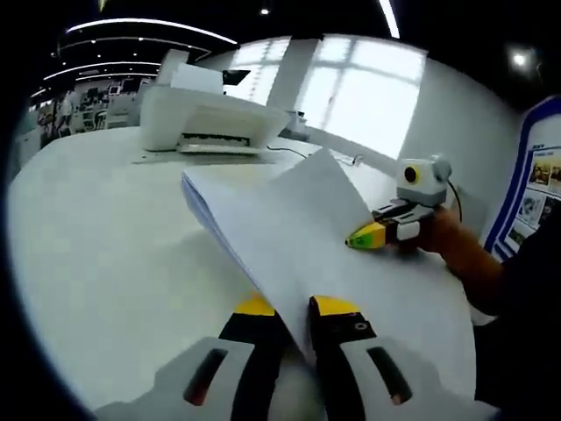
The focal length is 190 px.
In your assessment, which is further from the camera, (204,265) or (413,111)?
(413,111)

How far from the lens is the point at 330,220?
0.21 m

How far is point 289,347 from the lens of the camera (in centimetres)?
9.2

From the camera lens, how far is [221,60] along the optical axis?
11.174ft

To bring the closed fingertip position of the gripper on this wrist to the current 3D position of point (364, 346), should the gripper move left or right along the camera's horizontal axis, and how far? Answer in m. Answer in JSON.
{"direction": "right", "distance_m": 0.029}

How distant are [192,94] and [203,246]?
323mm

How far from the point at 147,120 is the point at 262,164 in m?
0.30

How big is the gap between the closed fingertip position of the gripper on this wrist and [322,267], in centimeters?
5.4

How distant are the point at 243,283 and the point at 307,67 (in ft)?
10.58

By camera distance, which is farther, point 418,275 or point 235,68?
point 235,68

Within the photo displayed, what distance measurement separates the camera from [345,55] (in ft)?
6.47

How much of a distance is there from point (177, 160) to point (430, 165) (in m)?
0.44

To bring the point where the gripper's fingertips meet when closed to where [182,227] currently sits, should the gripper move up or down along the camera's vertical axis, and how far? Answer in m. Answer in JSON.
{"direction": "up", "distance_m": 0.033}

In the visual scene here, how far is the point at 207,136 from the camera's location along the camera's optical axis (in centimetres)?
44.8

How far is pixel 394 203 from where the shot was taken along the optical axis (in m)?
0.25

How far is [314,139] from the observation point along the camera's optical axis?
8.497 feet

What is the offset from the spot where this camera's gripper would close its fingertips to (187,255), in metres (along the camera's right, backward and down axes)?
(-0.086, -0.008, -0.013)

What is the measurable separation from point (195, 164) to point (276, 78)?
325.2 centimetres

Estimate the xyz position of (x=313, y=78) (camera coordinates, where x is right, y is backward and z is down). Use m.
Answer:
(0.316, -2.359, -2.068)

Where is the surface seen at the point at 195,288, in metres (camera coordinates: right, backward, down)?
(-0.069, -0.109, 0.055)

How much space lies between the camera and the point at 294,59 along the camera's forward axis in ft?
7.84

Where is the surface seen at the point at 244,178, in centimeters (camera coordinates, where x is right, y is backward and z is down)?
(-8.8, -32.8, -5.8)

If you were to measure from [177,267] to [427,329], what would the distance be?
236 millimetres

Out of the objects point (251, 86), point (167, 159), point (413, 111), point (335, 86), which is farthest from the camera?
point (251, 86)

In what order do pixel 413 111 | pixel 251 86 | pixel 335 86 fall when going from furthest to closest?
pixel 251 86
pixel 335 86
pixel 413 111

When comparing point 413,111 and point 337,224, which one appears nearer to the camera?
point 337,224

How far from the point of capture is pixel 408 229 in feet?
0.65
